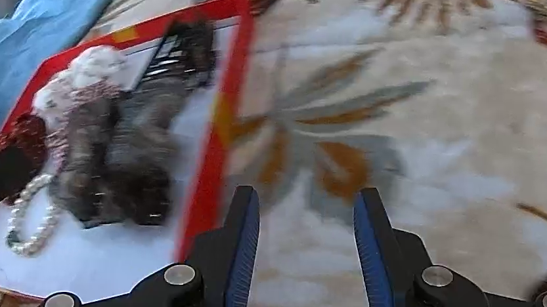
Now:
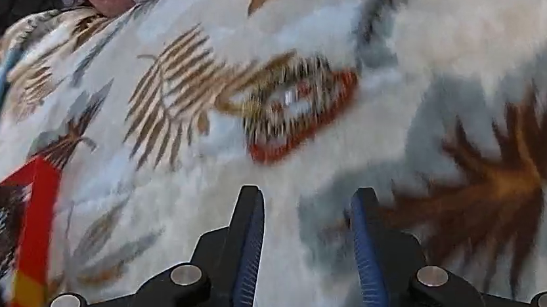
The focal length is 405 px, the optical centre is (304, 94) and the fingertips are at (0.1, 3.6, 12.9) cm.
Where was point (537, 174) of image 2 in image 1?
out of view
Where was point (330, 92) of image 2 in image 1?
out of view
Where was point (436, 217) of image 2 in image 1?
out of view
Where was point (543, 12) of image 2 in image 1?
out of view
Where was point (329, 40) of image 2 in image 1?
out of view
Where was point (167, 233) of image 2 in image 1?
[442, 84]
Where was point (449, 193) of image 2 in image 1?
out of view
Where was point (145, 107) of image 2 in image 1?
out of view
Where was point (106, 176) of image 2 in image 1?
[342, 27]
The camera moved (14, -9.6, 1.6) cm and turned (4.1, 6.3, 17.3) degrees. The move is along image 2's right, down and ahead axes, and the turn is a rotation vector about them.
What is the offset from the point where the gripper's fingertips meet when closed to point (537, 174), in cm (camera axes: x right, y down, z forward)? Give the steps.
Same point in image 1: out of view, so can't triangulate
Depth by eye ≈ 14.7 cm
Right of the camera ≈ 9.8 cm
Down from the camera ≈ 3.4 cm
Offset = (right, down, depth) - fingertips = (9.8, 3.4, 14.7) - (0.1, 3.6, 12.9) = (9.7, -0.2, 1.8) cm
Is that point where the fingertips would close? no
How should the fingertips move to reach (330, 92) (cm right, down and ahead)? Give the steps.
Same point in image 1: out of view, so can't triangulate
Depth by eye ≈ 23.3 cm
Right of the camera = (x - centre x) × depth / focal length = (330 - 304) × 23.3 / 405 = 1.5 cm
Down from the camera = (y - centre y) × depth / focal length = (92 - 94) × 23.3 / 405 = -0.1 cm
Offset = (right, down, depth) - fingertips = (1.5, -0.1, 23.3) - (0.1, 3.6, 12.9) = (1.4, -3.7, 10.4) cm
Is that point where the fingertips would close? no
